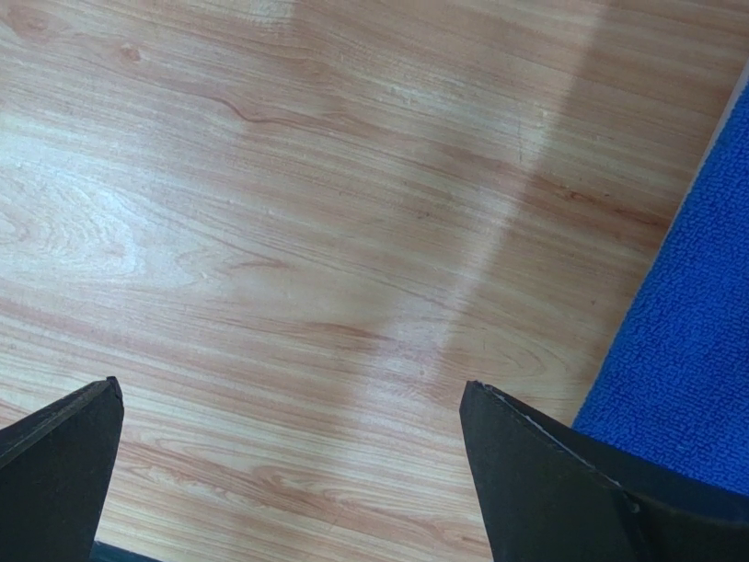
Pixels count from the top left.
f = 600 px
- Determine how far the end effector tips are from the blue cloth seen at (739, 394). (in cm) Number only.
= 11.5
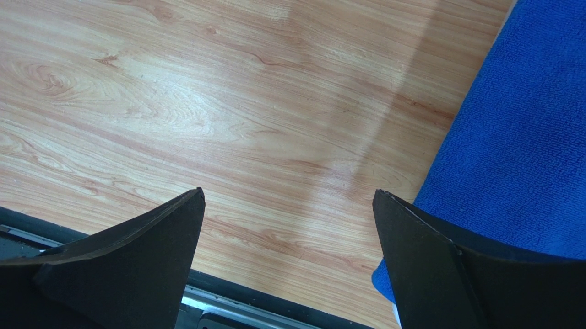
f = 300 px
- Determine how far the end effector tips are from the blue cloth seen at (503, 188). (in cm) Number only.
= 12.2
